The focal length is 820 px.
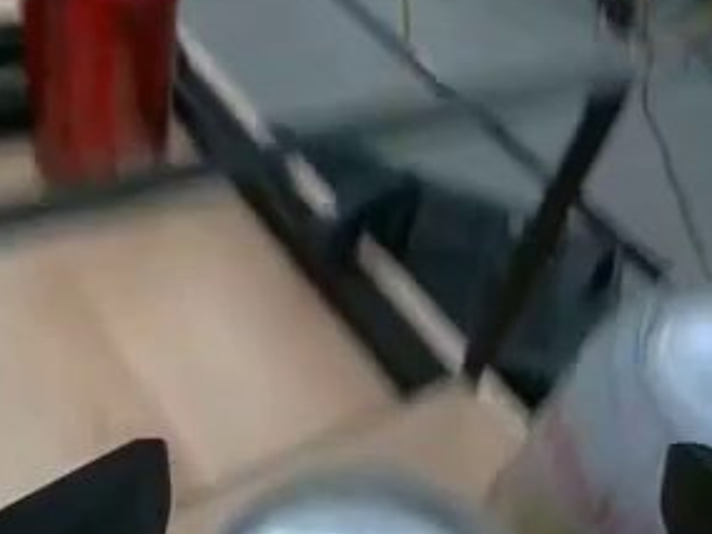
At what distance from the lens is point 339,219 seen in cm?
38.0

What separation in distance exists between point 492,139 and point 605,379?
200.3 centimetres

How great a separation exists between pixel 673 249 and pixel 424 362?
5.680 ft

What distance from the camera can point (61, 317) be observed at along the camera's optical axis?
0.344 metres

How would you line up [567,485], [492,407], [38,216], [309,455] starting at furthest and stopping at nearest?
[38,216]
[492,407]
[309,455]
[567,485]

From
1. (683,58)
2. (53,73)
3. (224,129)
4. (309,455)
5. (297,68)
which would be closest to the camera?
(309,455)

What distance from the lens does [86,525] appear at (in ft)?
0.257

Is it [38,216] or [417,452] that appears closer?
[417,452]

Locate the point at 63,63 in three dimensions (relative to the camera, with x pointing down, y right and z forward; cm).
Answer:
(-8.4, -12.2, 34.6)

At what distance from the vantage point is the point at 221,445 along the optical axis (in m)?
0.318

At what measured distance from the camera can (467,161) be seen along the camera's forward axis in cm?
201.3

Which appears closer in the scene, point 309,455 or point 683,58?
point 309,455

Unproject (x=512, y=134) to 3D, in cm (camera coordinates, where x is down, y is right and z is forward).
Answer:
(-33.9, 40.3, 214.9)

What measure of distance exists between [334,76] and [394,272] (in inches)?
71.32

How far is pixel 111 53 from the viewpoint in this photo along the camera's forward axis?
34.6 centimetres

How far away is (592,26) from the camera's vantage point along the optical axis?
8.637ft

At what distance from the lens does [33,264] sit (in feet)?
1.181

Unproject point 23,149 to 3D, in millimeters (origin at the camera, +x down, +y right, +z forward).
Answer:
(-58, -166, 409)

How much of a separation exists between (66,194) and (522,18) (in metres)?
2.374

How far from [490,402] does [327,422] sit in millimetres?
72

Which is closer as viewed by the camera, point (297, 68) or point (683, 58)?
point (297, 68)

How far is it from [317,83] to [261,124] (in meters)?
1.692

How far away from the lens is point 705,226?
2.015 m
